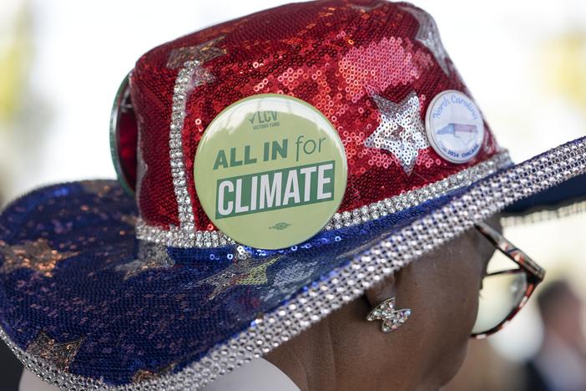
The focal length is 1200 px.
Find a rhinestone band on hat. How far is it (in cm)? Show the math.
Pixel: (336, 219)
Edges: (143, 239), (510, 162)
Size in the image = √((510 - 143)² + (239 - 162)²) = 375 px
Real size ≈ 19.5 cm
Depth = focal length × real size / size in the image = 1200 × 19.5 / 375 = 62.4 cm
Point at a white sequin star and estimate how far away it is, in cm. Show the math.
Pixel: (400, 129)
Edges: (393, 102), (408, 175)
Size in the image = √((408 - 393)² + (175 - 102)²) = 75 px
Real size ≈ 3.8 cm
Depth = focal length × real size / size in the image = 1200 × 3.8 / 75 = 60.8 cm
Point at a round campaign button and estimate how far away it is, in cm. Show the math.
Pixel: (270, 170)
Edges: (262, 247), (279, 95)
Size in the image = √((279 - 262)² + (247 - 95)²) = 153 px
Real size ≈ 7.7 cm
Depth = focal length × real size / size in the image = 1200 × 7.7 / 153 = 60.4 cm
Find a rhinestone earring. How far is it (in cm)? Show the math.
Pixel: (389, 315)
Edges: (368, 314), (408, 317)
Size in the image = √((408 - 368)² + (317 - 314)²) = 40 px
Real size ≈ 2.1 cm
Depth = focal length × real size / size in the image = 1200 × 2.1 / 40 = 63.0 cm
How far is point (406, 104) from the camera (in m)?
0.62
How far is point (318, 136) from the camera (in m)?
0.60
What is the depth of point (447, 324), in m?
0.64
